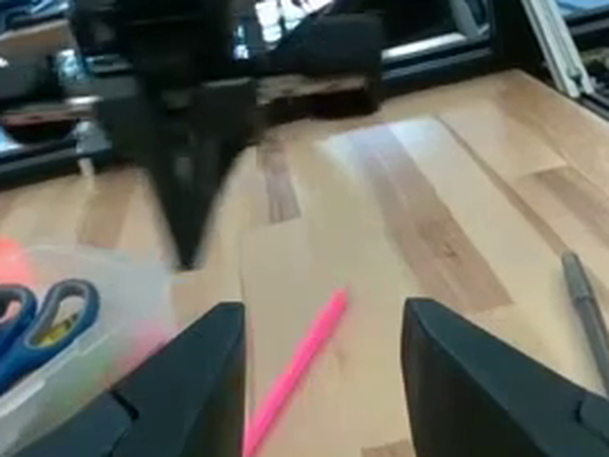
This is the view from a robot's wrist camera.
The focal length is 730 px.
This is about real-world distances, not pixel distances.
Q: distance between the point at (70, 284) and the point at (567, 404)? About 38.3 cm.
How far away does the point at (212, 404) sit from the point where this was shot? About 7.5 cm.
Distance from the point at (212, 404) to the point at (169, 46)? About 26.0 cm.
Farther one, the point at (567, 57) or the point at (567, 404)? The point at (567, 57).
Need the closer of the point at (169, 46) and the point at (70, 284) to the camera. The point at (169, 46).
